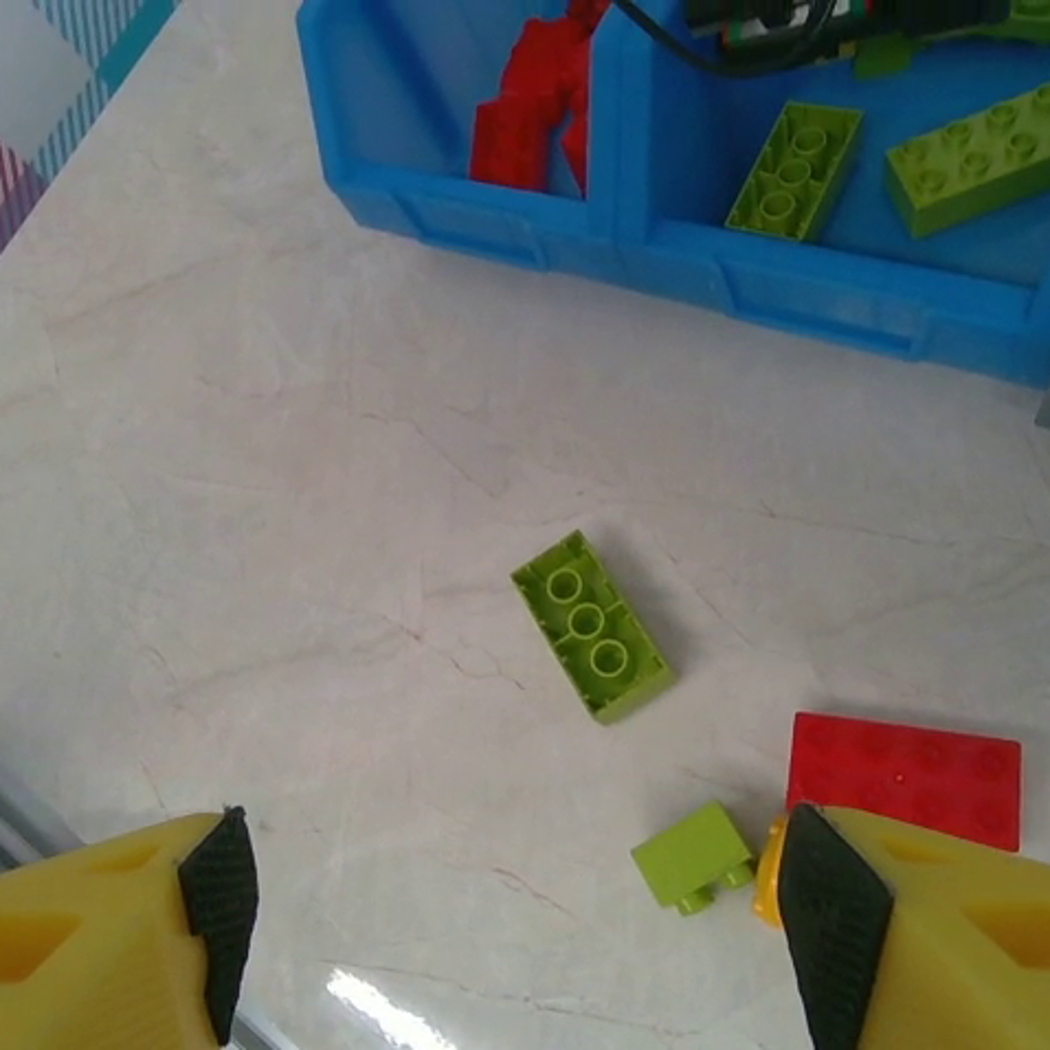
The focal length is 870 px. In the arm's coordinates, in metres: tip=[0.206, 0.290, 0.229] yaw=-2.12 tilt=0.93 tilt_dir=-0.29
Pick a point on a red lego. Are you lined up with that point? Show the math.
Red lego: at (943, 780)
Where the gripper would land if it went straight down: (737, 900)
Error right in the picture ≈ 0.066 m
Error up in the picture ≈ 0.031 m
Picture right, in the arm's axes = (cos(yaw), sin(yaw)) = (cos(-2.12), sin(-2.12)) = (-0.522, -0.853)
Picture up, in the arm's axes = (-sin(yaw), cos(yaw)) = (0.853, -0.522)
Move = error right * picture right + error up * picture up = 0.066 * (-0.522, -0.853) + 0.031 * (0.853, -0.522) = (-0.008, -0.072) m
New position = tip + move = (0.206, 0.290) + (-0.008, -0.072) = (0.198, 0.218) m
Length of the move = sqrt((-0.008)^2 + (-0.072)^2) = 0.072 m
Lined up (within 0.02 m)? 0.072 >= 0.02, so no
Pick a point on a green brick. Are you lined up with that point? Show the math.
Green brick: at (602, 646)
Where the gripper would land if it went straight down: (737, 900)
Error right in the picture ≈ -0.035 m
Error up in the picture ≈ 0.083 m
Picture right, in the arm's axes = (cos(yaw), sin(yaw)) = (cos(-2.12), sin(-2.12)) = (-0.522, -0.853)
Picture up, in the arm's axes = (-sin(yaw), cos(yaw)) = (0.853, -0.522)
Move = error right * picture right + error up * picture up = -0.035 * (-0.522, -0.853) + 0.083 * (0.853, -0.522) = (0.089, -0.013) m
New position = tip + move = (0.206, 0.290) + (0.089, -0.013) = (0.295, 0.277) m
Length of the move = sqrt(0.089^2 + (-0.013)^2) = 0.090 m
Lined up (within 0.02 m)? 0.090 >= 0.02, so no
